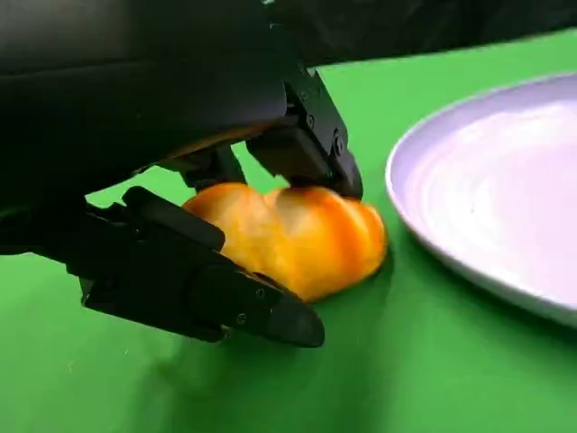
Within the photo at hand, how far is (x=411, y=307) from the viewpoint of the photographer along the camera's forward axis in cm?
13.6

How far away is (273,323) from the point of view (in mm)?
108

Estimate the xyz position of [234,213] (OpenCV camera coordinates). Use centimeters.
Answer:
(-2.1, -0.2, 12.6)

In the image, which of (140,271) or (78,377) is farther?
(78,377)

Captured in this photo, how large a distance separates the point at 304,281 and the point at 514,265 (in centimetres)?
8.1

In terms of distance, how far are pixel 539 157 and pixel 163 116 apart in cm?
19.7

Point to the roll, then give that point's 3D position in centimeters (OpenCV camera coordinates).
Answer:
(297, 238), at (0.2, 0.8, 12.9)

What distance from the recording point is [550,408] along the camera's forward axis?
9.6cm

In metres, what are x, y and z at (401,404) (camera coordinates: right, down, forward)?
(0.033, 0.057, 0.108)

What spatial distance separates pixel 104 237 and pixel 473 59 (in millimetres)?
431

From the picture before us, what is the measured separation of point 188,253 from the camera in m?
0.10

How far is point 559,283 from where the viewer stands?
12.3 cm

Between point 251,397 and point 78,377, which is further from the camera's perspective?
point 78,377

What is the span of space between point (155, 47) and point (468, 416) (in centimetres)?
12.1

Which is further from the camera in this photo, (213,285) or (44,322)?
(44,322)

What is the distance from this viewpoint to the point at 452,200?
0.562ft

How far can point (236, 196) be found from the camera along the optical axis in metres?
0.13

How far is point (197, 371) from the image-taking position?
13.8 centimetres
